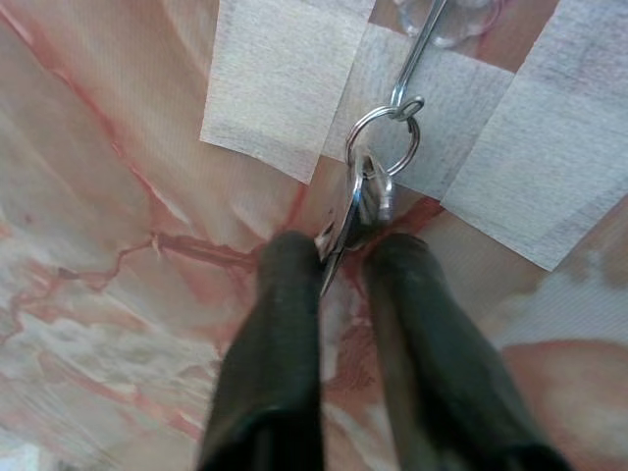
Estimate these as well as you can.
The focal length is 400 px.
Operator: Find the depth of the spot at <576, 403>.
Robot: 12.4 centimeters
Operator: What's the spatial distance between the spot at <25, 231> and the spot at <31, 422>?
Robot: 39.5 centimeters
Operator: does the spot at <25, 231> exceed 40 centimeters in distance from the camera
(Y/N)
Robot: N
